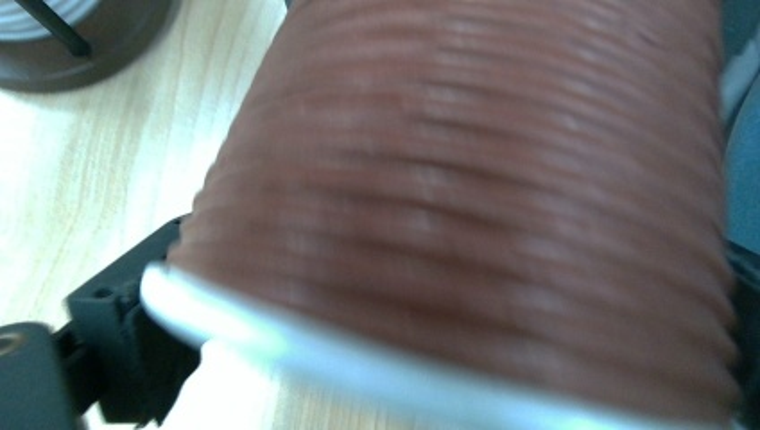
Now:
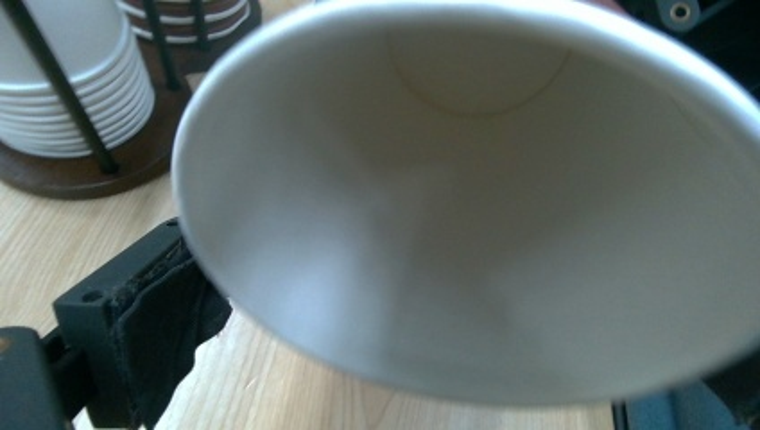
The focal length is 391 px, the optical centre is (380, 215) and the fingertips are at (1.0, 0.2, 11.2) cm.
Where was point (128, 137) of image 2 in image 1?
[92, 5]
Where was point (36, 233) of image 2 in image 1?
[28, 136]
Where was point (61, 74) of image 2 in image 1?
out of view
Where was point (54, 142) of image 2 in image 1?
[3, 19]
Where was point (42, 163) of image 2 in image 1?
[3, 50]
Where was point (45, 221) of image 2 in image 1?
[32, 120]
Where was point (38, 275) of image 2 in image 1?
[42, 181]
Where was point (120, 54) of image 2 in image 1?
out of view
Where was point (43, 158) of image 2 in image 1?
[3, 43]
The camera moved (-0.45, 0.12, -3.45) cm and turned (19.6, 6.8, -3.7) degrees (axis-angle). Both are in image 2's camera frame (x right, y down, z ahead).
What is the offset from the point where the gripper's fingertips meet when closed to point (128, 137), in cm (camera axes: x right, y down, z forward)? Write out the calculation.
Same point in image 1: (92, 5)
Lens distortion: small
Without the rotation = (92, 5) rotated by (-19.6, -6.8, 3.7) degrees = (66, 126)
Disparity in x = 66 - 128 = -62 px
Pixels from centre = 66 - 380 = -314 px
Depth = (focal length × move right - pixels from centre × move ahead) / disparity = (391 × (-0.45) - (-314) × (-3.45)) / (-62) = (-175.95 - 1083.3) / (-62) = -1259.25 / (-62) = 20.3 cm
Right of the camera = (x - centre x) × depth / focal length = (128 - 380) × 20.3 / 391 = -13.1 cm
Down from the camera = (y - centre y) × depth / focal length = (137 - 215) × 20.3 / 391 = -4.0 cm
From the fingertips = (right, down, depth) - fingertips = (-13.1, -4.0, 20.3) - (1.0, 0.2, 11.2) = (-14.1, -4.2, 9.1) cm
Between the fingers? no
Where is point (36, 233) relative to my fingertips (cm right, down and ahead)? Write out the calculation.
Same point in image 1: (28, 136)
Lens distortion: small
Without the rotation = (28, 136) rotated by (-19.6, -6.8, 3.7) degrees = (-55, 243)
Disparity in x = -55 - 36 = -91 px
Pixels from centre = -55 - 380 = -435 px
Depth = (focal length × move right - pixels from centre × move ahead) / disparity = (391 × (-0.45) - (-435) × (-3.45)) / (-91) = (-175.95 - 1500.75) / (-91) = -1676.7 / (-91) = 18.4 cm
Right of the camera ≈ -16.4 cm
Down from the camera ≈ 0.9 cm
From the fingertips = (right, down, depth) - fingertips = (-16.4, 0.9, 18.4) - (1.0, 0.2, 11.2) = (-17.4, 0.7, 7.2) cm
Between the fingers? no
